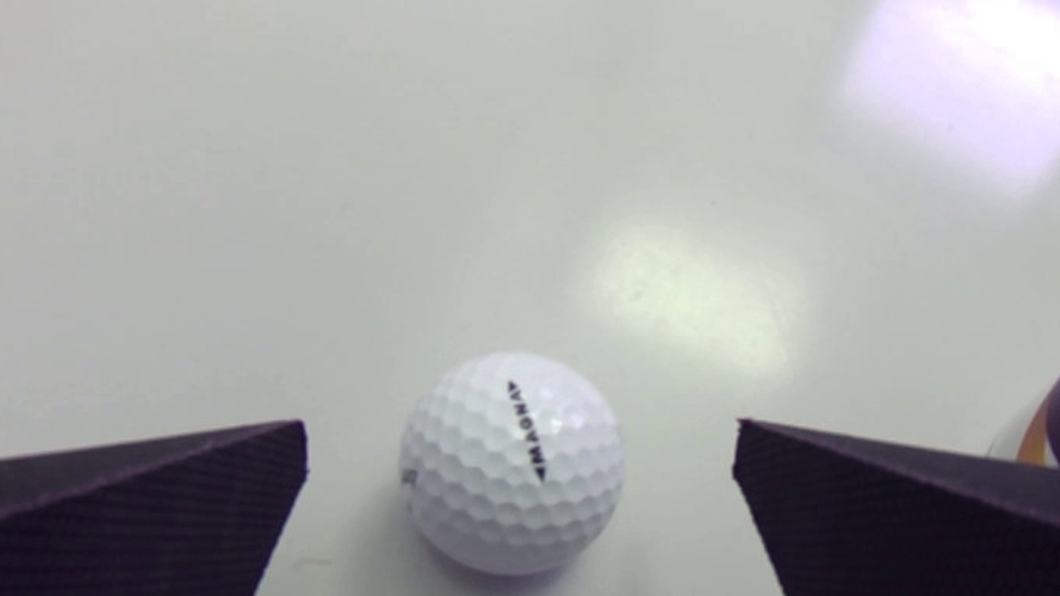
Do you know how wide the white golf ball is?
Answer:
4.1 cm
How far does the white golf ball lie from the point of view of this shot?
Answer:
11.4 cm
